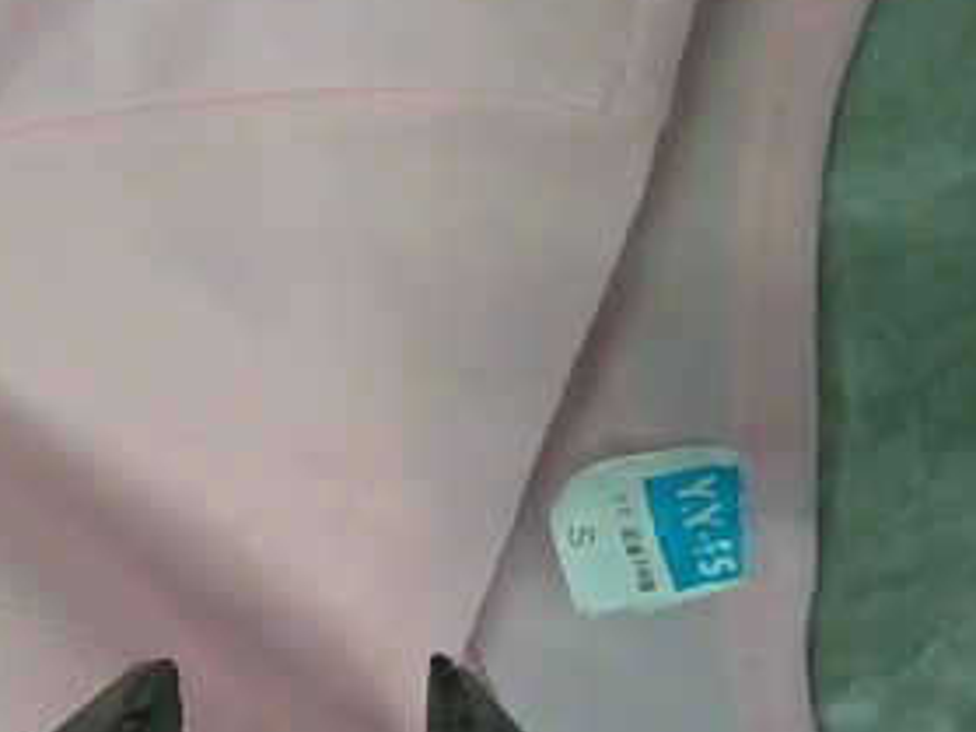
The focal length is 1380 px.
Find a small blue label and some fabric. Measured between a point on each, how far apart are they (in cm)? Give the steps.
Small blue label: at (694, 502), depth ≈ 21.4 cm
Fabric: at (75, 204), depth ≈ 21.0 cm
Difference in the image plane ≈ 10.6 cm
Depth difference = 21.4 - 21.0 = 0.4 cm
Total distance = √(difference in the image plane² + depth difference²) = √(10.6² + 0.4²) = 10.6 cm
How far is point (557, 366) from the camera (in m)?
0.210
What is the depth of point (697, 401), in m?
0.210
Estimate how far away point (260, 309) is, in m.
0.212
